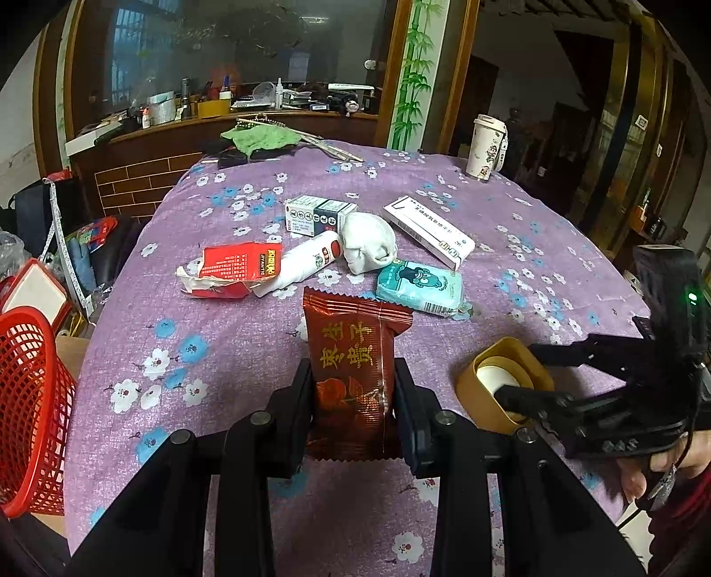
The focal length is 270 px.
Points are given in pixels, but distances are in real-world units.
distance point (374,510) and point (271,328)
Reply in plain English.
~148 mm
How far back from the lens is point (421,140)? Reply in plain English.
Somewhere near 997 mm.
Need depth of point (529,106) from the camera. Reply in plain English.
Maybe 2902 mm.
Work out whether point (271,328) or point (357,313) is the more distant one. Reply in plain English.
Point (271,328) is more distant.
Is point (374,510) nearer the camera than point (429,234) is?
Yes
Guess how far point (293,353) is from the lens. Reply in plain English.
I'd say 191 mm.
